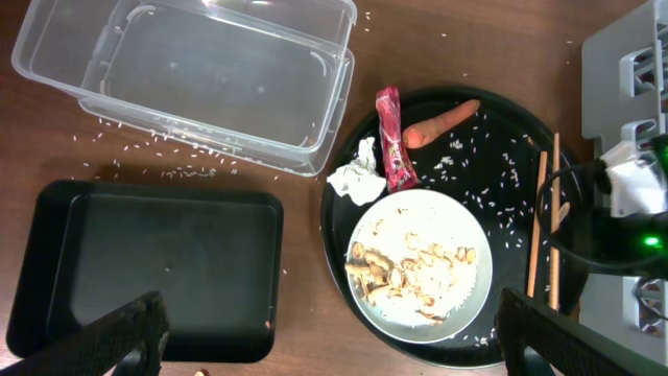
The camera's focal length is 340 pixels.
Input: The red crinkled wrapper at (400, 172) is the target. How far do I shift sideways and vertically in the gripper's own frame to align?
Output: Right: 8.4 centimetres; down: 10.2 centimetres
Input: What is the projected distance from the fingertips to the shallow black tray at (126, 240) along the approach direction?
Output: 26.4 centimetres
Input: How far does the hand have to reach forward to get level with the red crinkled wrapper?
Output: 33.0 centimetres
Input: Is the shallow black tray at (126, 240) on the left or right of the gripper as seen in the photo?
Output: Left
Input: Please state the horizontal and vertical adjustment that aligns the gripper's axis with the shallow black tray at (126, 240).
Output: Left: 25.0 centimetres; down: 16.3 centimetres
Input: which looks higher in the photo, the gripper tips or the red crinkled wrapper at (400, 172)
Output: The red crinkled wrapper at (400, 172)
